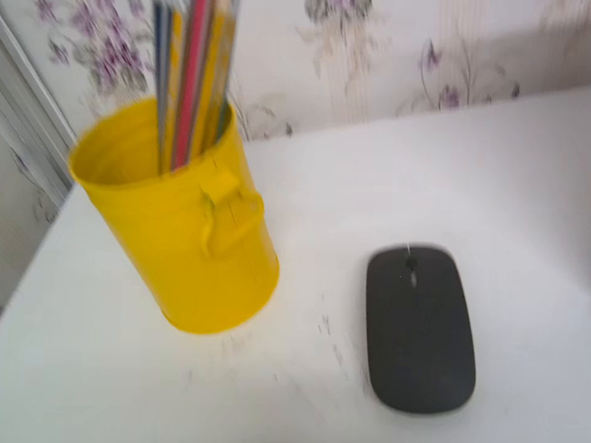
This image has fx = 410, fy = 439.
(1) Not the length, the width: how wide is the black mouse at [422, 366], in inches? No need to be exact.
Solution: around 2 in
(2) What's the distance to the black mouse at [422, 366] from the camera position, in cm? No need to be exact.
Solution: around 21 cm
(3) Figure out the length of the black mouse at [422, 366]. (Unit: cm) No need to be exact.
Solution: around 10 cm
